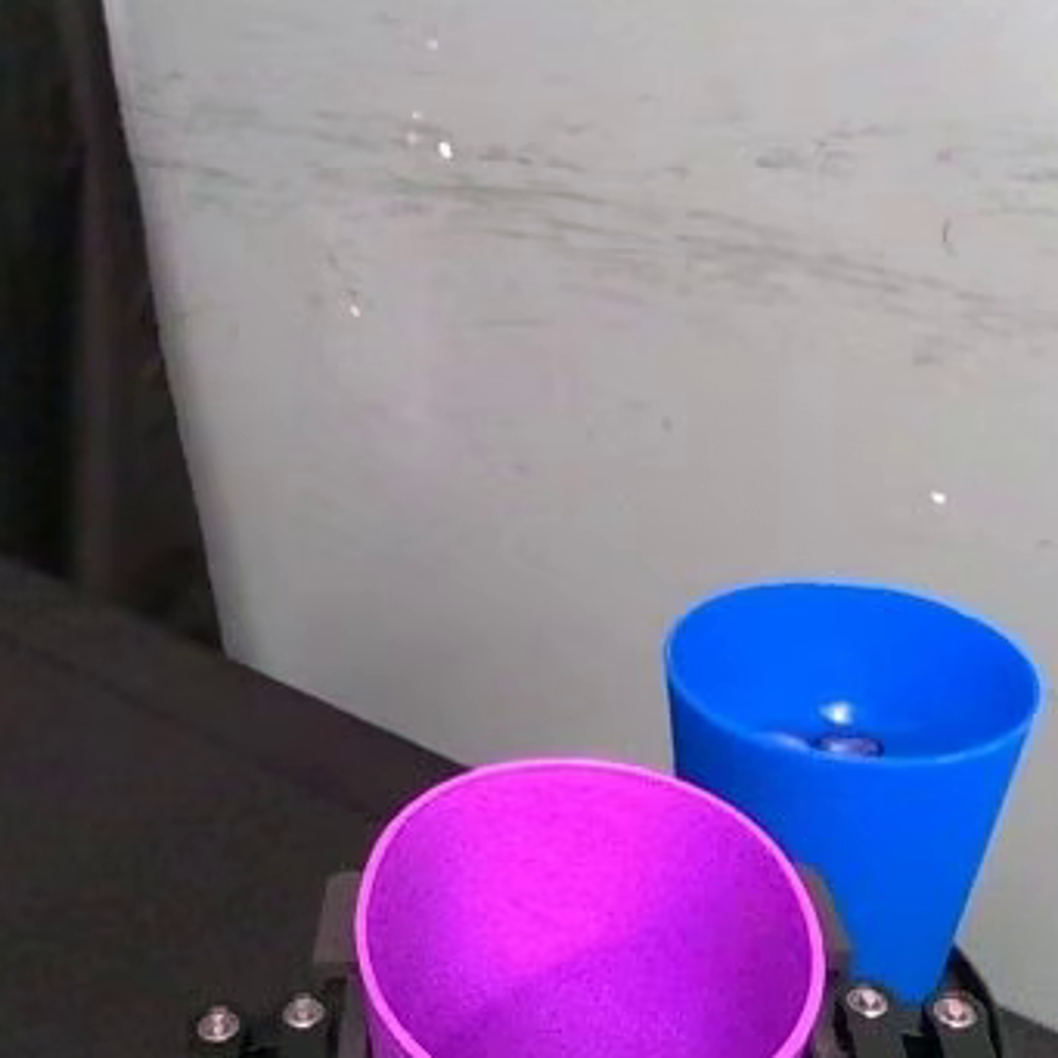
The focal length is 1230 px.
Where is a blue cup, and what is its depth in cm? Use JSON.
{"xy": [851, 764], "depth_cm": 18.3}
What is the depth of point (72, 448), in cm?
92.7
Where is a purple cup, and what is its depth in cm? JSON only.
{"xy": [587, 963], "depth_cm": 16.8}
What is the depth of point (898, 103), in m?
0.553
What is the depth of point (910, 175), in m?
0.560
